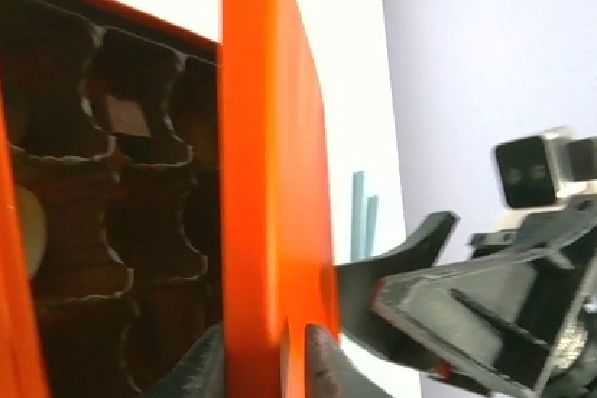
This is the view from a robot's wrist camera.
(1) Is the separation between the orange box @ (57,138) and the tool tip below 0.17 meters? Write 1 for yes and 0 for no.
Solution: 1
